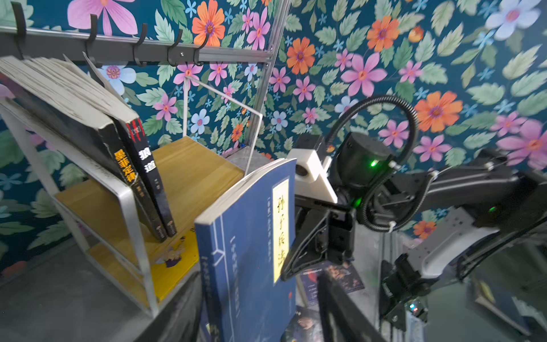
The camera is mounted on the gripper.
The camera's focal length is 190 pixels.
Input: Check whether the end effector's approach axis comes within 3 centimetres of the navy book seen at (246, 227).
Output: yes
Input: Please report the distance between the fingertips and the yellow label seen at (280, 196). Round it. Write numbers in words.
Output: eight centimetres
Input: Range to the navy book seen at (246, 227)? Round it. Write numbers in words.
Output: twelve centimetres
